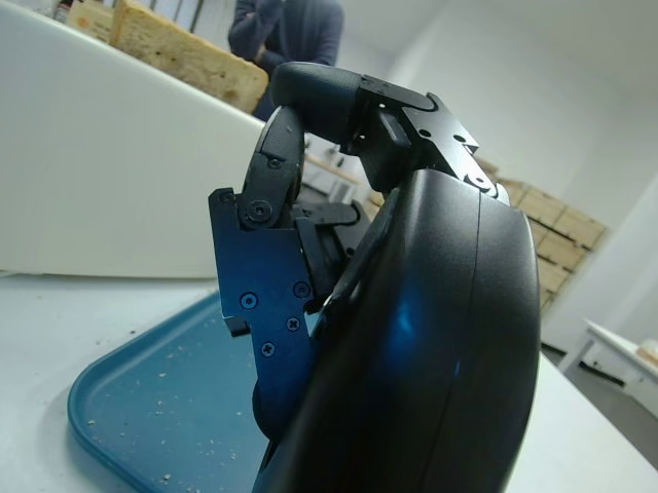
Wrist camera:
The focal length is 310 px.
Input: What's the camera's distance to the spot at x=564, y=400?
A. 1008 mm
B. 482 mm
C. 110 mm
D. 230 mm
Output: B. 482 mm
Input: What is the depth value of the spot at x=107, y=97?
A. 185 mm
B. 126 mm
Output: A. 185 mm
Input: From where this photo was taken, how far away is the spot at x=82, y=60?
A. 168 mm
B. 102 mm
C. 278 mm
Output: A. 168 mm
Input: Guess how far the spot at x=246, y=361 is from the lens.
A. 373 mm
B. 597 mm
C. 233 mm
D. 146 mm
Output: C. 233 mm
